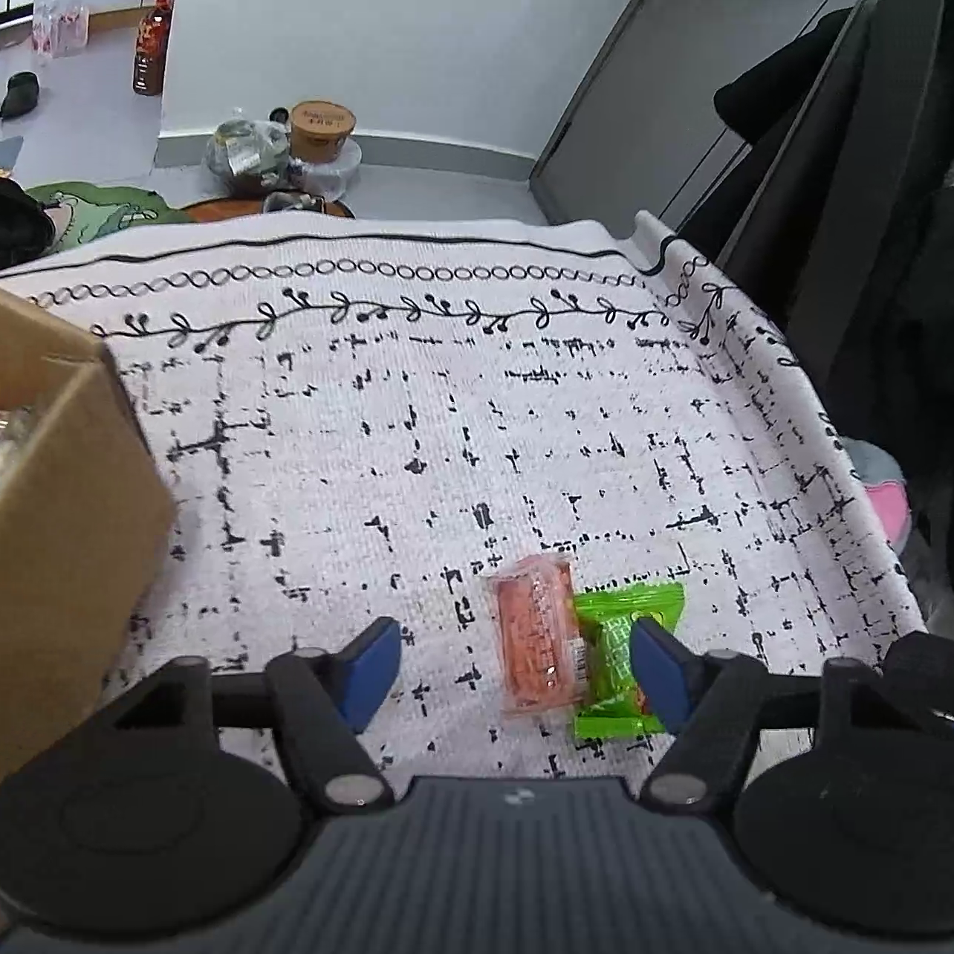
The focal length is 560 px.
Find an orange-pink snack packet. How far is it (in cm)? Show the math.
Location: (538, 634)
Opposite edges: (525, 557), (552, 708)
Size in pixels = √((552 - 525)² + (708 - 557)²) = 153 px
True size ≈ 5.7 cm
Depth = focal length × true size / size in pixels = 560 × 5.7 / 153 = 20.9 cm
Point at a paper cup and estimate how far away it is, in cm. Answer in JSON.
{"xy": [321, 129], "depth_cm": 81.3}
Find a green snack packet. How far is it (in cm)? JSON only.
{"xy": [614, 654], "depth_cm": 18.9}
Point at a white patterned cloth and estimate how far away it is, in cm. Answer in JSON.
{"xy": [411, 445], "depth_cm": 22.1}
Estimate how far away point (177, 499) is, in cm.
17.8
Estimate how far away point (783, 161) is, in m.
0.300
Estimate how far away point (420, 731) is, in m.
0.176
